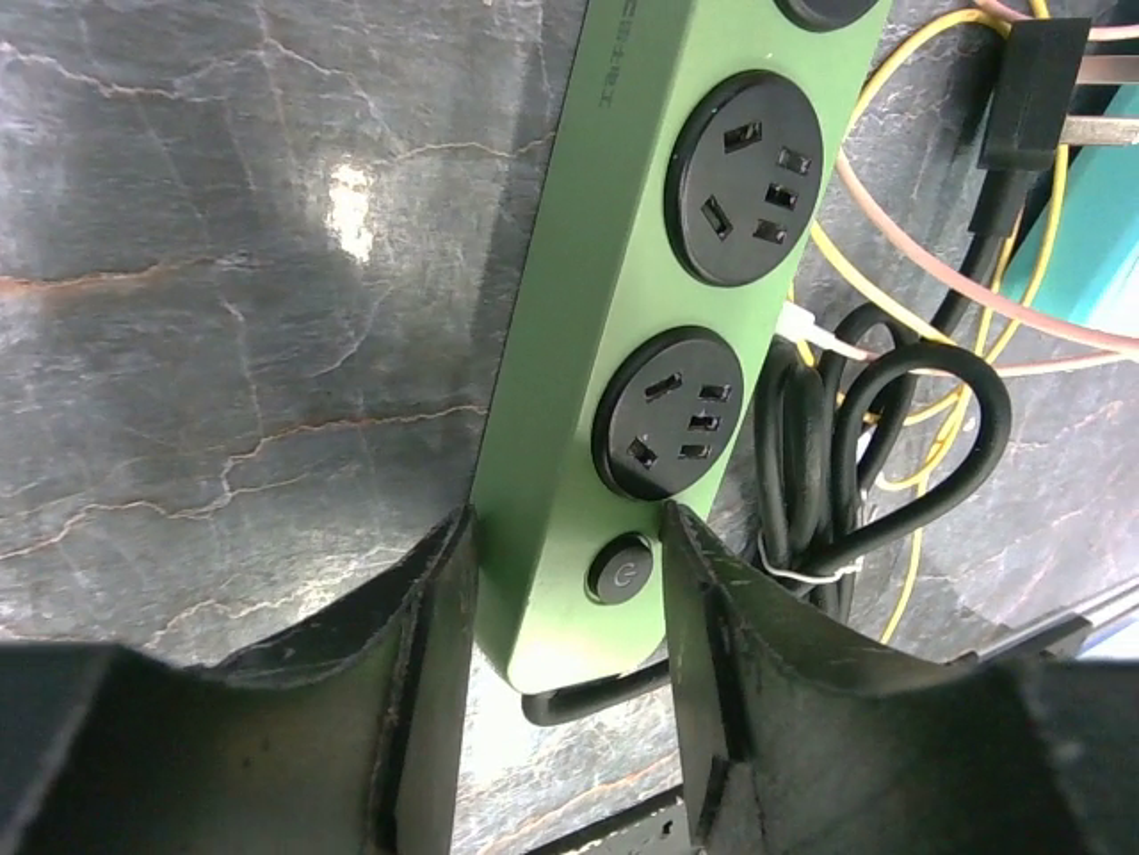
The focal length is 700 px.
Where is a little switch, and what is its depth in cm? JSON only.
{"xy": [620, 570], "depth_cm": 14.2}
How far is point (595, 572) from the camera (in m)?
0.139
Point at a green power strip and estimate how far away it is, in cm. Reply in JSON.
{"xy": [597, 305], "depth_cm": 11.8}
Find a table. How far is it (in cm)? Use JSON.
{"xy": [234, 268], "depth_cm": 11.0}
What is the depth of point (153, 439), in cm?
11.4
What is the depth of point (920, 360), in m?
0.179
